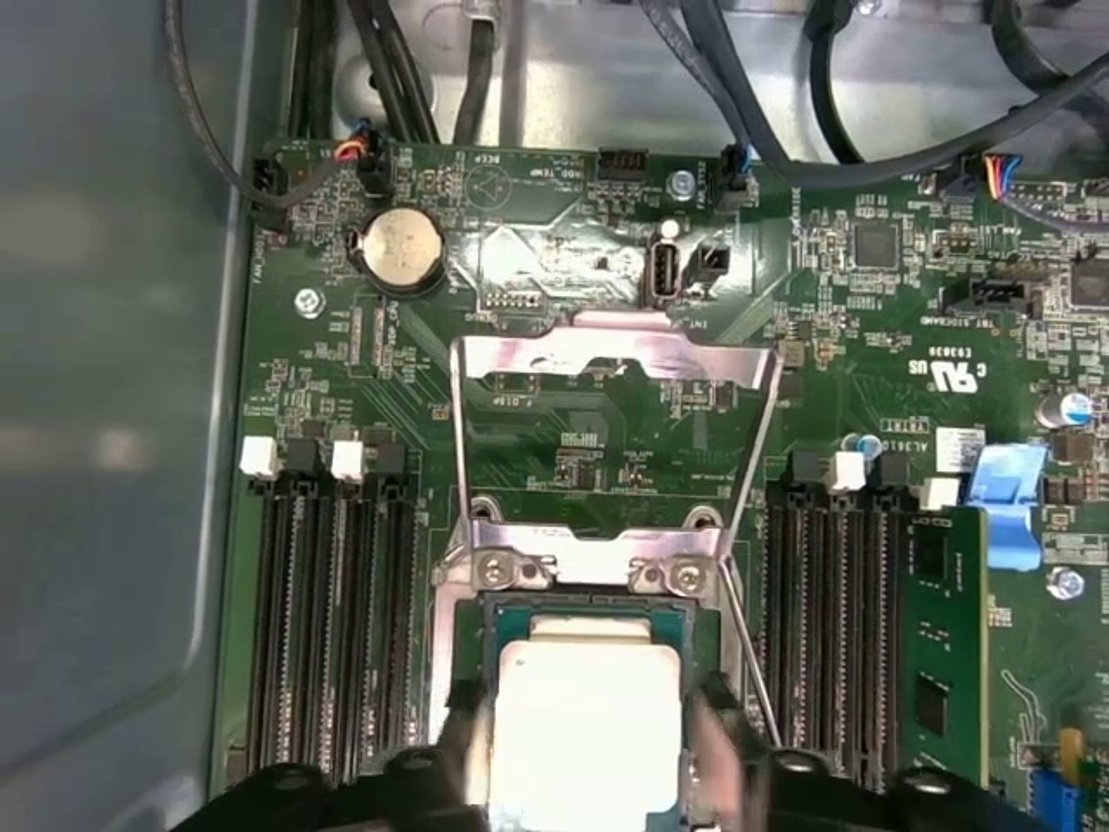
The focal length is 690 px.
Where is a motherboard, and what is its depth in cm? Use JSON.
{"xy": [922, 330], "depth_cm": 17.8}
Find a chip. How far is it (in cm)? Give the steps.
Pixel: (875, 238)
Edge pixels: (855, 246), (898, 246)
Size in the image = 898 - 855 = 43 px
Real size: about 1.2 cm
Distance = focal length * real size / size in the image = 690 * 1.2 / 43 = 19.3 cm
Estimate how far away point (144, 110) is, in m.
0.132
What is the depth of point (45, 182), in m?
0.106
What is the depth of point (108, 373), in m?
0.125
